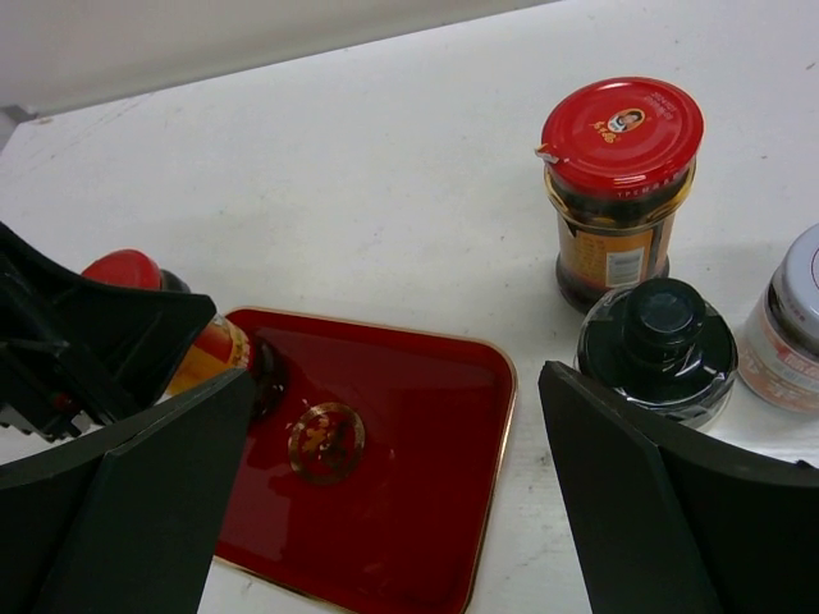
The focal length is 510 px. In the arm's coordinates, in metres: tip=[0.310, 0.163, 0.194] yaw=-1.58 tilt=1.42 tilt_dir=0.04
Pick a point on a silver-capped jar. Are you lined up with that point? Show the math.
Silver-capped jar: at (794, 321)
Going straight down, the gripper lands at: (494, 486)
Offset right in the picture ≈ 0.143 m
Offset up in the picture ≈ 0.042 m
Picture right, in the arm's axes = (cos(yaw), sin(yaw)) = (cos(-1.58), sin(-1.58)) = (-0.009, -1.000)
Picture up, in the arm's axes = (-sin(yaw), cos(yaw)) = (1.000, -0.009)
Move = offset right × picture right + offset up × picture up = 0.143 × (-0.009, -1.000) + 0.042 × (1.000, -0.009) = (0.041, -0.143) m
New position = tip + move = (0.310, 0.163) + (0.041, -0.143) = (0.351, 0.020) m
Distance to move = √(0.041² + (-0.143)²) = 0.149 m
Lined up (within 0.02 m)? 0.149 ≥ 0.02, so no
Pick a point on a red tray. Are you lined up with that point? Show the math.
Red tray: at (410, 385)
Going straight down, the gripper lands at: (494, 486)
Offset right in the picture ≈ -0.052 m
Offset up in the picture ≈ 0.071 m
Picture right, in the arm's axes = (cos(yaw), sin(yaw)) = (cos(-1.58), sin(-1.58)) = (-0.009, -1.000)
Picture up, in the arm's axes = (-sin(yaw), cos(yaw)) = (1.000, -0.009)
Move = offset right × picture right + offset up × picture up = -0.052 × (-0.009, -1.000) + 0.071 × (1.000, -0.009) = (0.071, 0.051) m
New position = tip + move = (0.310, 0.163) + (0.071, 0.051) = (0.381, 0.214) m
Distance to move = √(0.071² + 0.051²) = 0.087 m
Lined up (within 0.02 m)? 0.087 ≥ 0.02, so no
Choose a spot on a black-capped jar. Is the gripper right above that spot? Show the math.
Black-capped jar: at (655, 338)
Going straight down, the gripper lands at: (494, 486)
Offset right in the picture ≈ 0.079 m
Offset up in the picture ≈ 0.018 m
Picture right, in the arm's axes = (cos(yaw), sin(yaw)) = (cos(-1.58), sin(-1.58)) = (-0.009, -1.000)
Picture up, in the arm's axes = (-sin(yaw), cos(yaw)) = (1.000, -0.009)
Move = offset right × picture right + offset up × picture up = 0.079 × (-0.009, -1.000) + 0.018 × (1.000, -0.009) = (0.017, -0.079) m
New position = tip + move = (0.310, 0.163) + (0.017, -0.079) = (0.327, 0.084) m
Distance to move = √(0.017² + (-0.079)²) = 0.081 m
Lined up (within 0.02 m)? 0.081 ≥ 0.02, so no
